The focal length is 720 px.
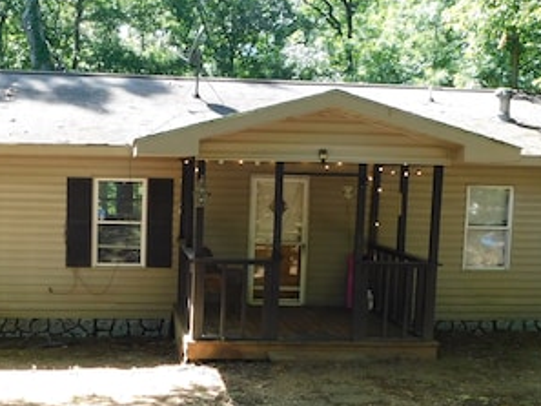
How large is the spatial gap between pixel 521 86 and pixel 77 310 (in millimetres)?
17048

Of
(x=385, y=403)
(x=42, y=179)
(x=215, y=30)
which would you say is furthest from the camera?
(x=215, y=30)

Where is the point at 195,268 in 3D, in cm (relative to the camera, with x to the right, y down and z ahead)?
(-86, 75, 823)

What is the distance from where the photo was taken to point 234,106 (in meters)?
11.2

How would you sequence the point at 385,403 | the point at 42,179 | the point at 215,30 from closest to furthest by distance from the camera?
the point at 385,403, the point at 42,179, the point at 215,30

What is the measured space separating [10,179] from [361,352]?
5171mm

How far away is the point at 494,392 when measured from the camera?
8003 millimetres

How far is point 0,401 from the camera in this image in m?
6.57

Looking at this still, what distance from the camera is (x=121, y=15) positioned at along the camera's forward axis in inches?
1019

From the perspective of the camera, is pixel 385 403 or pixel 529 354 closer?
pixel 385 403

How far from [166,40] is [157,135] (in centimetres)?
1987

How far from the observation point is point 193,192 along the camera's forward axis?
28.9ft

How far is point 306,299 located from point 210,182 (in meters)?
2.26

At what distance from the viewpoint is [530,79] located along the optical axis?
22.7 m

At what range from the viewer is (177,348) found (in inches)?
366

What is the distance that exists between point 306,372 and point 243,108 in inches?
176

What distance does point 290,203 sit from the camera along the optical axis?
10.6 m

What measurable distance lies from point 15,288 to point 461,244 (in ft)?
21.4

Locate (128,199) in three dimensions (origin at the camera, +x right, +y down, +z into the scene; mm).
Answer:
(-1994, -50, 9985)

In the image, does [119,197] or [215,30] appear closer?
[119,197]

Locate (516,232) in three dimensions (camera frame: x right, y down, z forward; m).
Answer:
(3.61, 0.45, 11.26)

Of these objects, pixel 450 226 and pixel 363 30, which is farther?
pixel 363 30

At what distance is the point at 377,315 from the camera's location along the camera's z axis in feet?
33.9
